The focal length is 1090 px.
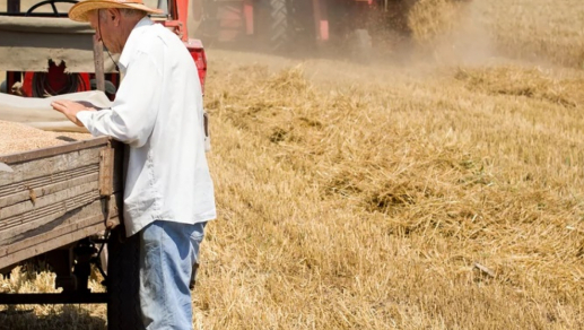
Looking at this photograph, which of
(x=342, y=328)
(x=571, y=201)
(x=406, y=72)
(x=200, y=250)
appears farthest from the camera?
(x=406, y=72)

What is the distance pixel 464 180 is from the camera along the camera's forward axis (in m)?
7.51

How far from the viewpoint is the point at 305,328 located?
16.1 feet

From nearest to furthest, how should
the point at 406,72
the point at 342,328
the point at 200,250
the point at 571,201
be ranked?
the point at 342,328 < the point at 200,250 < the point at 571,201 < the point at 406,72

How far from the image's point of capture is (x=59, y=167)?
3.24 m

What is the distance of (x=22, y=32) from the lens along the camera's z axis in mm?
5285

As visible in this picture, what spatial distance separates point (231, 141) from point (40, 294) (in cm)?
490

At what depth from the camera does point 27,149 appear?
11.0 ft

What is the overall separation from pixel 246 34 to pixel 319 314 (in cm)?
1461

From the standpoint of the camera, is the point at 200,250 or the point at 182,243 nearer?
the point at 182,243

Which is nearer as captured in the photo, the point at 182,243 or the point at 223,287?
the point at 182,243

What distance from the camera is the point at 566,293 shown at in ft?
18.3

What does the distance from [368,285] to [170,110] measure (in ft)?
6.95

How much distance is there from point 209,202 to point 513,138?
20.2ft

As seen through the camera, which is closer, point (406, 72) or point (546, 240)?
point (546, 240)

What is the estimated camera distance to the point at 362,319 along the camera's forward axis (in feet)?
16.4

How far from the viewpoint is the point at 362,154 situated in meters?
8.14

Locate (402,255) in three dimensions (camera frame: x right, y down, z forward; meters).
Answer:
(0.61, 0.50, 6.07)

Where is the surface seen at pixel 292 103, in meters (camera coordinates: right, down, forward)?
(0.00, -0.60, 10.60)

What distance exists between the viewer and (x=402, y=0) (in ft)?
51.5

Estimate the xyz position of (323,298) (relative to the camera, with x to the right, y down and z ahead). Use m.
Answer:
(0.15, 0.65, 5.35)

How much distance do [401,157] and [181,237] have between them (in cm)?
427

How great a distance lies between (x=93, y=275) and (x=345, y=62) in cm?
1144
